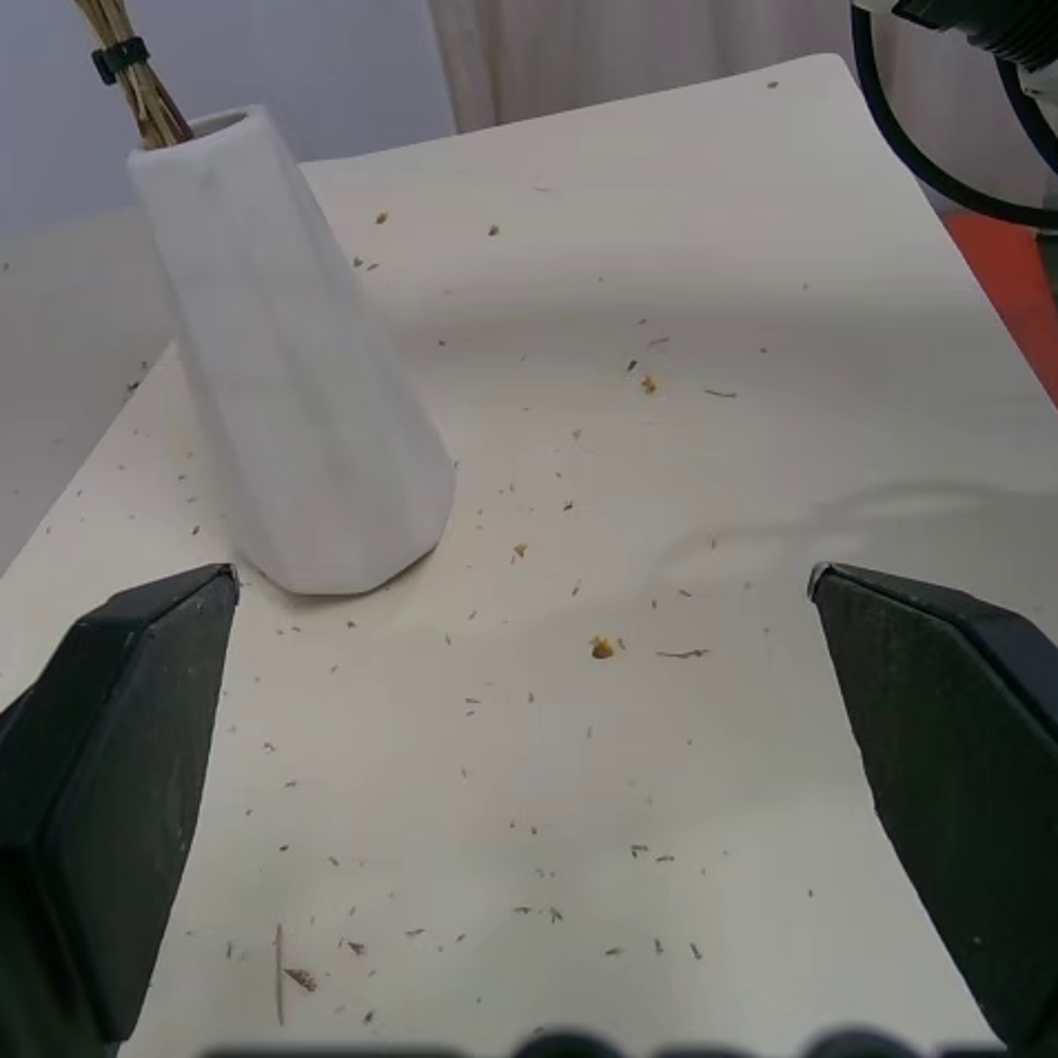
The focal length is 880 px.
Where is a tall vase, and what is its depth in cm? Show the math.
Pixel: (338, 471)
Edges: (166, 149), (382, 581)
Apparent size = √((382 − 166)² + (581 − 149)²) = 483 px
Real size ≈ 13.8 cm
Distance from the camera = focal length × real size ÷ apparent size = 880 × 13.8 ÷ 483 = 25.1 cm
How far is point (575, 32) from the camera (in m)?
0.978
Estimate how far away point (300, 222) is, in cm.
23.1
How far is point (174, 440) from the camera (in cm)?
40.3
